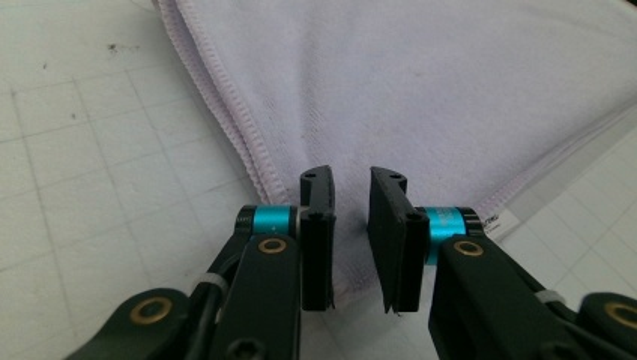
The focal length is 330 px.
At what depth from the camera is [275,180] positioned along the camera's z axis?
0.330ft

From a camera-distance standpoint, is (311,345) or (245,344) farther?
(311,345)

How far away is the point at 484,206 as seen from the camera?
132 millimetres

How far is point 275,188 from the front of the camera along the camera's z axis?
0.100 m

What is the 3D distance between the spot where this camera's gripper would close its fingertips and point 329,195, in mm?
30

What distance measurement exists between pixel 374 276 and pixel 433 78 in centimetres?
12.5

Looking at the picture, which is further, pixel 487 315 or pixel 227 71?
pixel 227 71

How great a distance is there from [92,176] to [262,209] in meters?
0.071

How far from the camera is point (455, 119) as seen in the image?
166mm

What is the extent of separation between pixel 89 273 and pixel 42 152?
50 mm

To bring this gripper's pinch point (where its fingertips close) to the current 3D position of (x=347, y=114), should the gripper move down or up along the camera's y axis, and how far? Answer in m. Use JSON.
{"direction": "up", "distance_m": 0.036}

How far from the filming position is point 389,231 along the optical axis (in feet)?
0.264

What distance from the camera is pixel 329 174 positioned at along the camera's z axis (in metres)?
0.095

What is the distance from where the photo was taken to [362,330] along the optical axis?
0.102 meters

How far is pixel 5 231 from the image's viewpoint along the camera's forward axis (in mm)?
96

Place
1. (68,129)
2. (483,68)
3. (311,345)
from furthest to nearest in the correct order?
(483,68)
(68,129)
(311,345)

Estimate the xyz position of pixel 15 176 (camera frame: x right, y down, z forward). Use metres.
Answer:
(-0.099, -0.001, 0.106)

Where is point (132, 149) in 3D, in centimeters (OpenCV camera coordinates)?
(-6.9, -1.1, 12.1)

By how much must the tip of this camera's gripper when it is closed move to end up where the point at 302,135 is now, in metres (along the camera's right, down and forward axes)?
(-0.016, -0.024, 0.011)

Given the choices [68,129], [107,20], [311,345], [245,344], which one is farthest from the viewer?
[107,20]

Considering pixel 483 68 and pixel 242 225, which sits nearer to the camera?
pixel 242 225

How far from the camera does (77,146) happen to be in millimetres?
116

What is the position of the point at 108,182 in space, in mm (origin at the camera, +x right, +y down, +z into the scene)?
(-72, 1, 111)

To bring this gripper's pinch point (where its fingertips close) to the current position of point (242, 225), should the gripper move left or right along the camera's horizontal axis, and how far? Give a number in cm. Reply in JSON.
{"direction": "left", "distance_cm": 2.8}

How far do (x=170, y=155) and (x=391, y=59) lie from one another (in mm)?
121

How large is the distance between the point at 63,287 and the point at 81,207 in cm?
2.6
